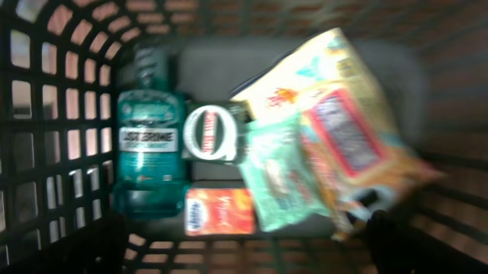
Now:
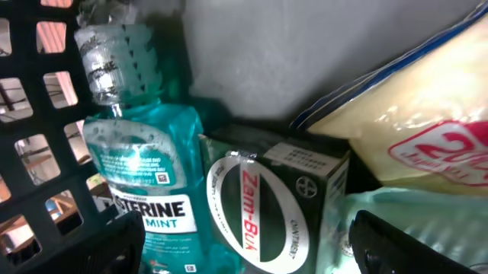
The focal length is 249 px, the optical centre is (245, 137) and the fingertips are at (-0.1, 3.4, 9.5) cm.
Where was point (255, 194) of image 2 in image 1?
[213, 120]
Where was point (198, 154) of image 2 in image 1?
[183, 110]
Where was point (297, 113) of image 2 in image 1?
[225, 97]
